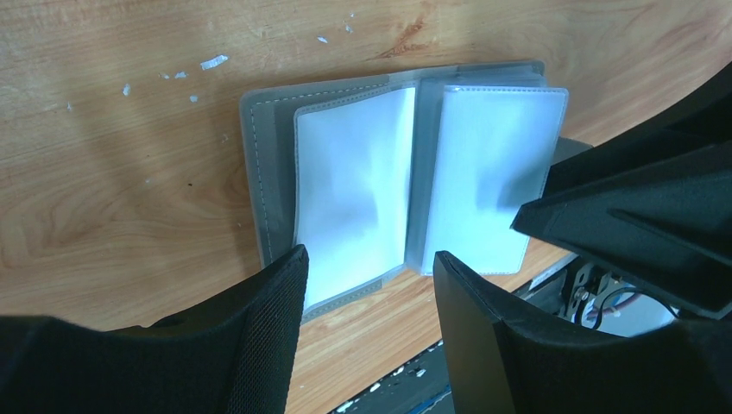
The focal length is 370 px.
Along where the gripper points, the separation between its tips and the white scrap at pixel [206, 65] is 2.8 cm.
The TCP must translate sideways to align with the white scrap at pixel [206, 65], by 5.2 cm left.
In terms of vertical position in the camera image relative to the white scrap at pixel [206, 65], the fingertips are further down.
